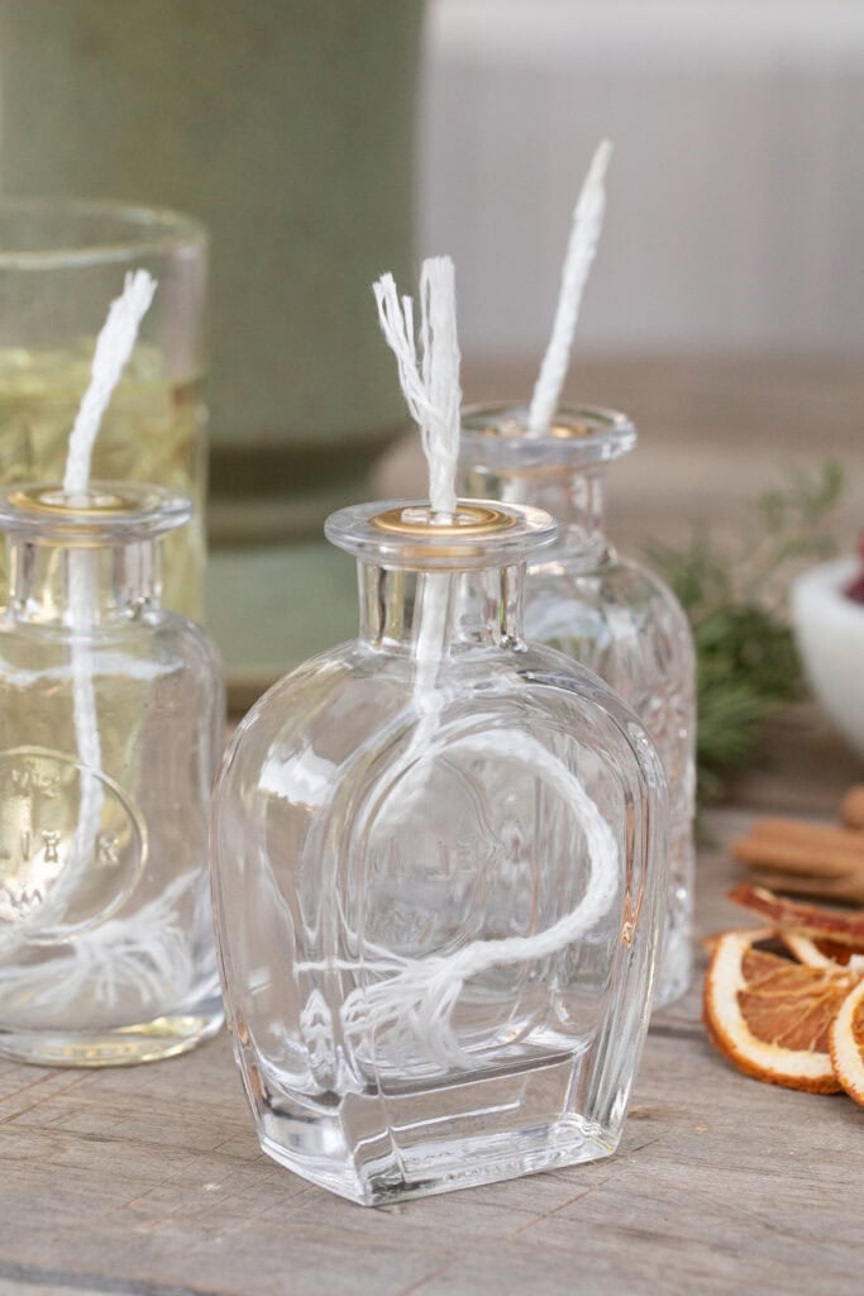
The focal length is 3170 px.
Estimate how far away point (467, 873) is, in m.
0.562
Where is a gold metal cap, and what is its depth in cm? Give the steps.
Location: (443, 523)
Endpoints: (371, 522), (518, 520)
Apparent size = √((518 - 371)² + (522 - 520)²) = 147 px
True size ≈ 2.6 cm
Distance = focal length · true size / apparent size = 3170 · 2.6 / 147 = 56.1 cm
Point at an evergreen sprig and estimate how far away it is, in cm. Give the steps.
Location: (749, 615)
Endpoints: (702, 803), (791, 471)
Apparent size = √((791 - 702)² + (803 - 471)²) = 344 px
True size ≈ 9.5 cm
Distance = focal length · true size / apparent size = 3170 · 9.5 / 344 = 87.5 cm
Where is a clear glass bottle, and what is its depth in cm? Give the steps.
Location: (439, 878)
Endpoints: (429, 1190), (466, 500)
Apparent size = √((466 - 429)² + (1190 - 500)²) = 691 px
True size ≈ 12.3 cm
Distance = focal length · true size / apparent size = 3170 · 12.3 / 691 = 56.4 cm
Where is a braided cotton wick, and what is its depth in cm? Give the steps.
Location: (82, 560)
Endpoints: (41, 918), (128, 275)
Apparent size = √((128 - 41)² + (918 - 275)²) = 649 px
True size ≈ 12.5 cm
Distance = focal length · true size / apparent size = 3170 · 12.5 / 649 = 61.1 cm
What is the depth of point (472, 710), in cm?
55.7
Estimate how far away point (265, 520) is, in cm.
85.9
